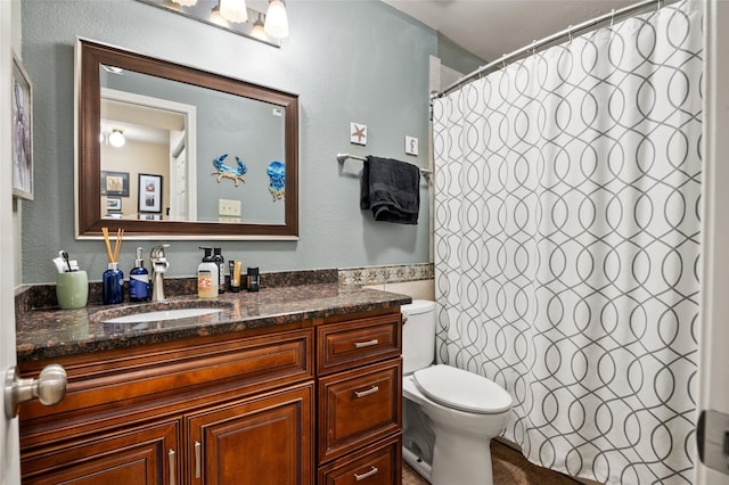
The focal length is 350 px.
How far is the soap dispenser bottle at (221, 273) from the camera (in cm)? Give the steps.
Edges: (217, 247), (224, 292)
Actual span ≈ 19.3 cm
Apparent span = √((224 - 217)² + (292 - 247)²) = 46 px
Distance = focal length × actual span / apparent span = 350 × 19.3 / 46 = 146.8 cm
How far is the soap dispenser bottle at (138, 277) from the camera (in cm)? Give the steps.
Edges: (139, 247), (139, 302)
Actual span ≈ 20.4 cm
Apparent span = 302 - 247 = 55 px
Distance = focal length × actual span / apparent span = 350 × 20.4 / 55 = 129.8 cm
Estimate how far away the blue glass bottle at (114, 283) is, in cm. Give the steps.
Edges: (112, 262), (112, 304)
Actual span ≈ 14.8 cm
Apparent span = 304 - 262 = 42 px
Distance = focal length × actual span / apparent span = 350 × 14.8 / 42 = 123.3 cm
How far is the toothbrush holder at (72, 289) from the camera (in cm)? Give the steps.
Edges: (73, 270), (73, 309)
Actual span ≈ 12.9 cm
Apparent span = 309 - 270 = 39 px
Distance = focal length × actual span / apparent span = 350 × 12.9 / 39 = 115.8 cm
